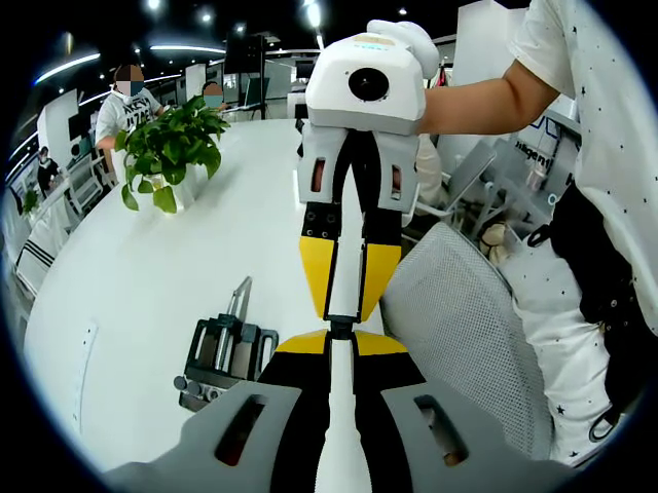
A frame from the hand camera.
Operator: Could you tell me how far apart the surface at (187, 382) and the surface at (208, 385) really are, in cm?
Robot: 2.6 cm
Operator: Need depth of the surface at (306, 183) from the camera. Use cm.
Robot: 13.4 cm
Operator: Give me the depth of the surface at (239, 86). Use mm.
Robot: 3819 mm
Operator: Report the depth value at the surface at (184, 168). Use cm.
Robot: 44.6 cm
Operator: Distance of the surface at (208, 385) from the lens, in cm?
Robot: 18.0 cm
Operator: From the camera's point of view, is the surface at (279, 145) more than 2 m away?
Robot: no
